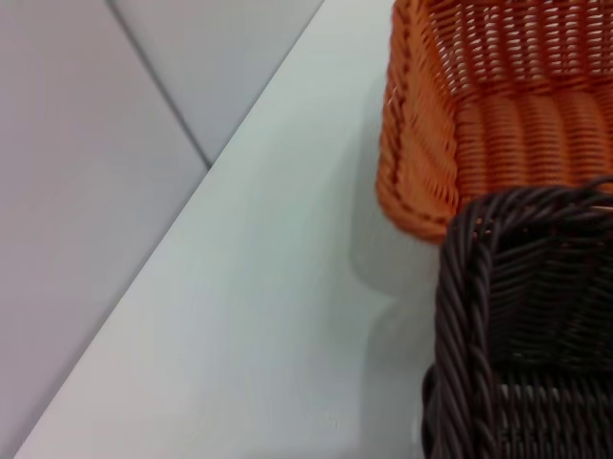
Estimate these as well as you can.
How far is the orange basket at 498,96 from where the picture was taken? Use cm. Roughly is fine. 49 centimeters.
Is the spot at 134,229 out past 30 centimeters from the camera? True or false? True.
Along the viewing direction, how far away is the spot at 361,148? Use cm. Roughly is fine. 50 centimeters.
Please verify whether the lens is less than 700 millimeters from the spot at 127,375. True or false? True.
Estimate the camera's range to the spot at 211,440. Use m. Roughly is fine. 0.38 meters.
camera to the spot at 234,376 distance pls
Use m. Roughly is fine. 0.40 meters.
